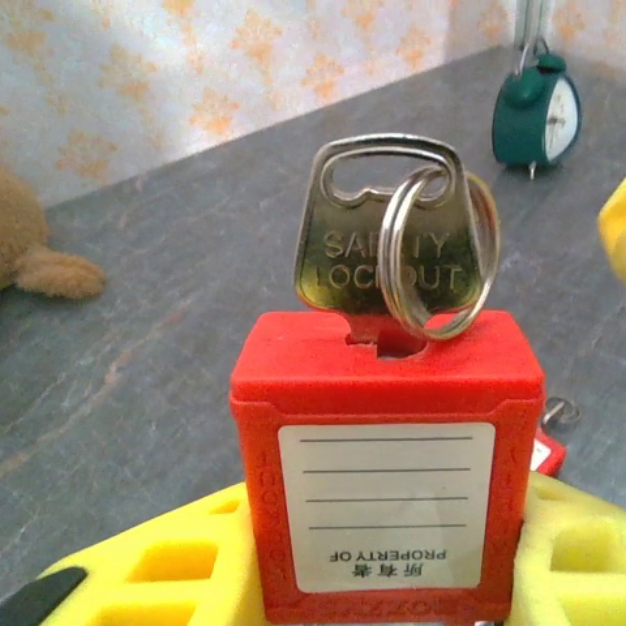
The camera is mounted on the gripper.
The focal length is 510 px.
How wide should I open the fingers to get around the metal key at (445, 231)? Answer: 2.4 cm
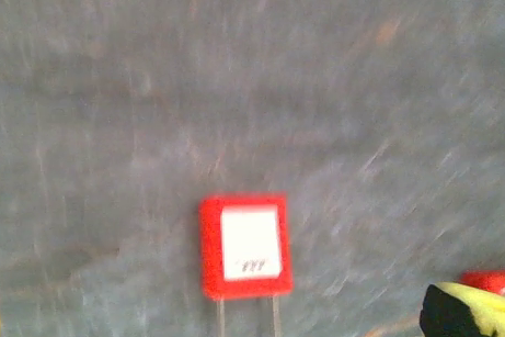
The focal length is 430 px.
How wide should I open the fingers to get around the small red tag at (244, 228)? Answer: 4.0 cm
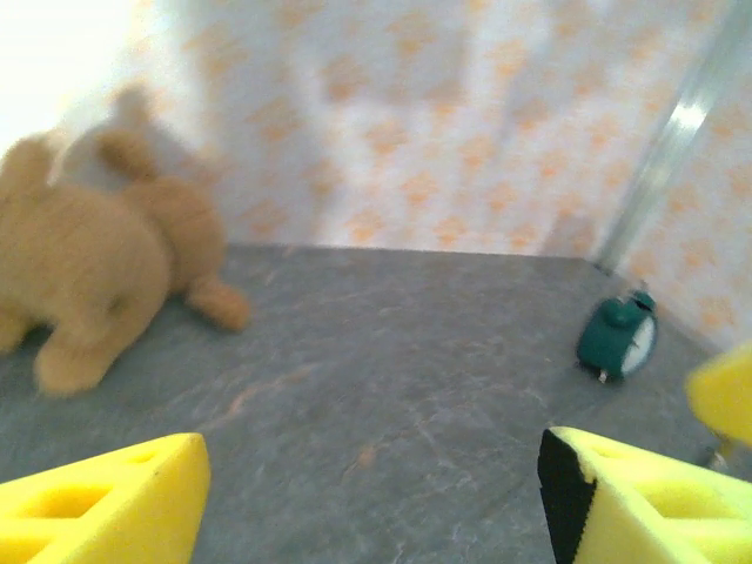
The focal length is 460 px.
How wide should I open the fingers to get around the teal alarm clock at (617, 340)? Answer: 9.6 cm
